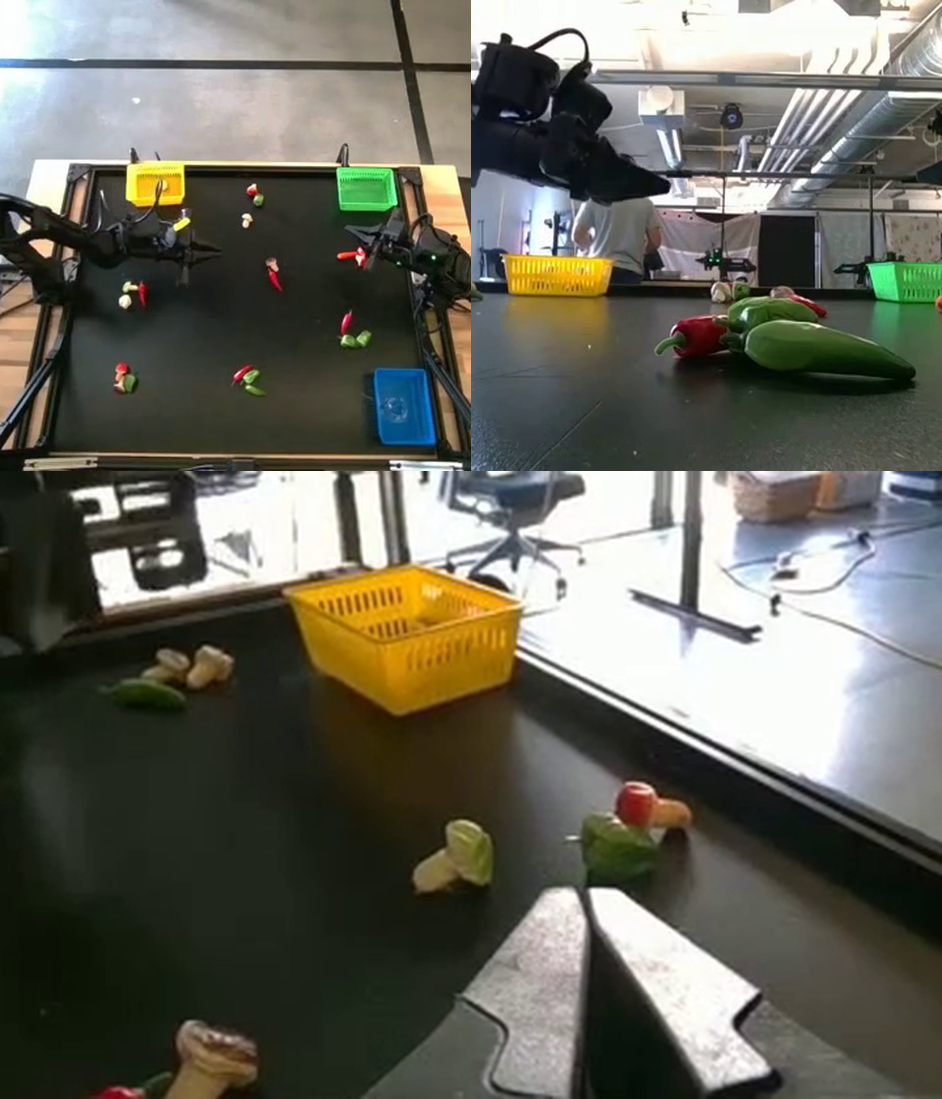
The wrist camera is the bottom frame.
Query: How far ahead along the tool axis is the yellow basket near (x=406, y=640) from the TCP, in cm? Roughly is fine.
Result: Approx. 43 centimetres.
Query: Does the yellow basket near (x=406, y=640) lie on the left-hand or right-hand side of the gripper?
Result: Left.
